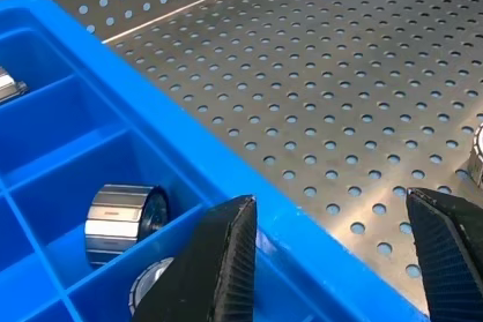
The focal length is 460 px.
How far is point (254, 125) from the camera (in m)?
0.261
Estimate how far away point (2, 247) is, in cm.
17.5
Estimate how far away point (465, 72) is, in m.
0.290
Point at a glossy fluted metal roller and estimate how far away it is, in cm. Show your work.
Pixel: (125, 211)
Opposite edges: (86, 237), (160, 188)
Size in pixels = sqrt((160 - 86)**2 + (237 - 188)**2) = 89 px
Actual size ~ 3.1 cm
Depth = focal length * actual size / size in pixels = 460 * 3.1 / 89 = 16.0 cm
